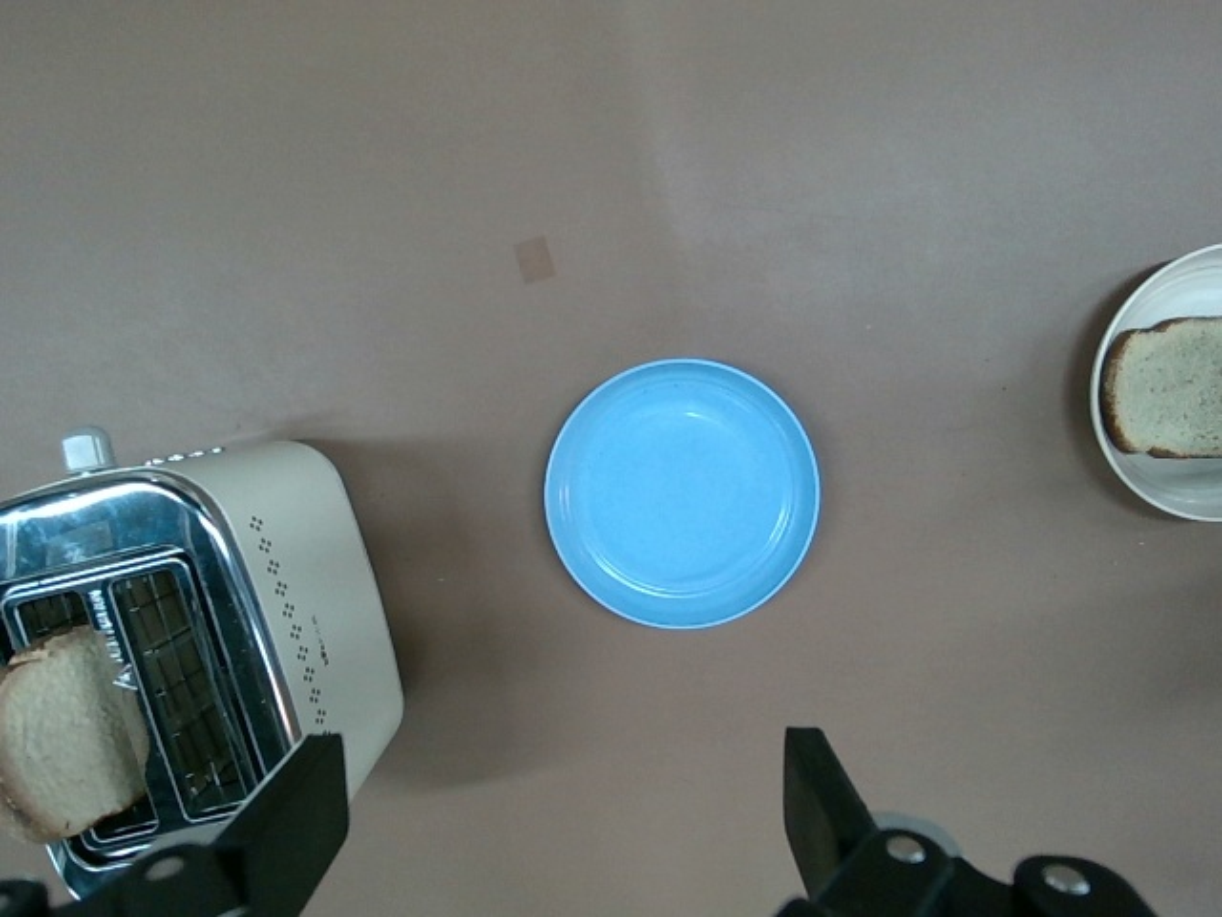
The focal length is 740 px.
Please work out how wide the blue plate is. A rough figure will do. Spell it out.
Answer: One hundred ninety-nine millimetres.
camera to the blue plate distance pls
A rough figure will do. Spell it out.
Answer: Five hundred forty-eight millimetres.
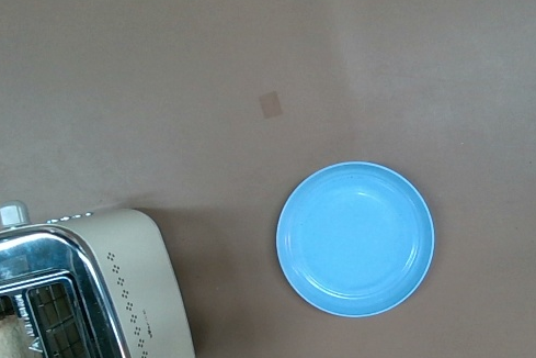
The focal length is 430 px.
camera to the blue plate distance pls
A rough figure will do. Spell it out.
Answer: Five hundred forty-eight millimetres.
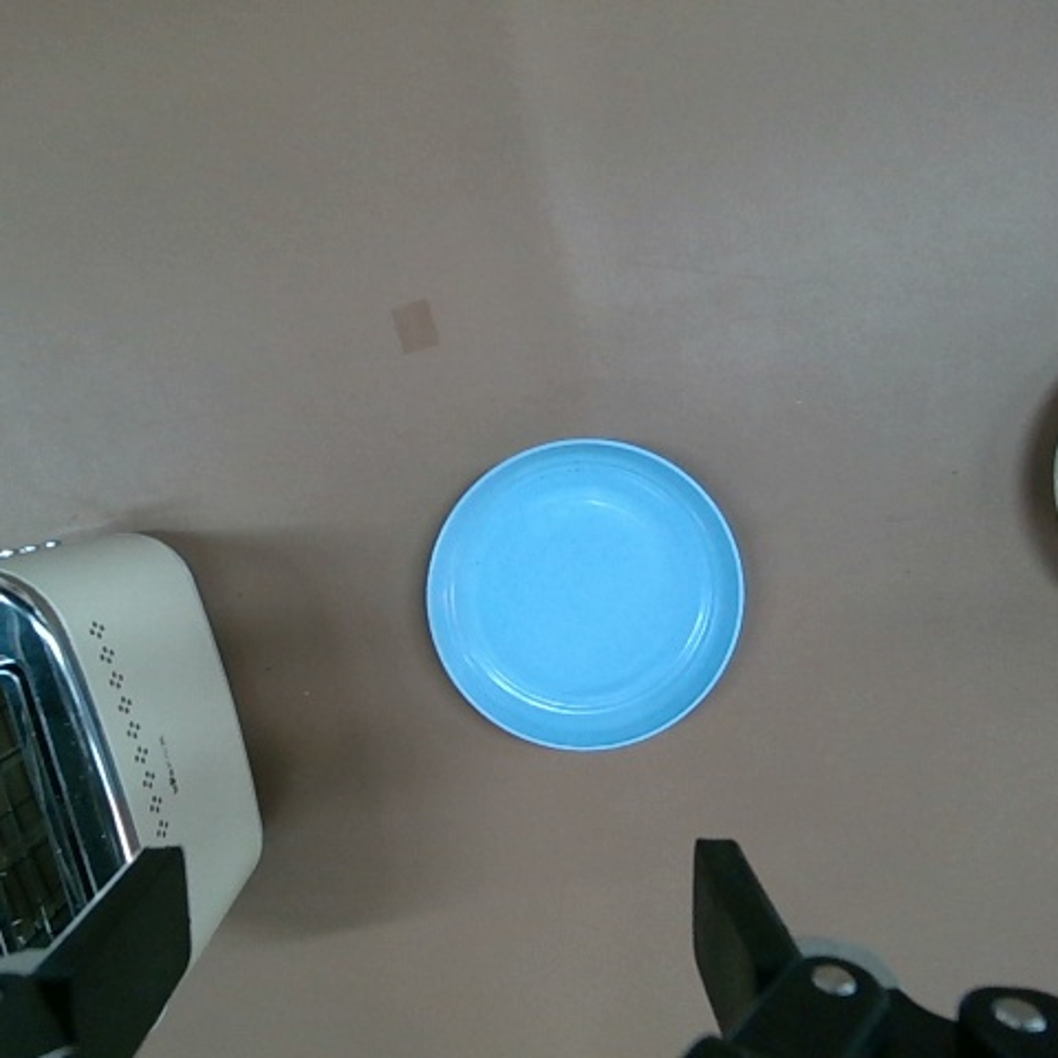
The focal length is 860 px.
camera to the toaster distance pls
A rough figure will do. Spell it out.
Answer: Three hundred eighty-two millimetres.
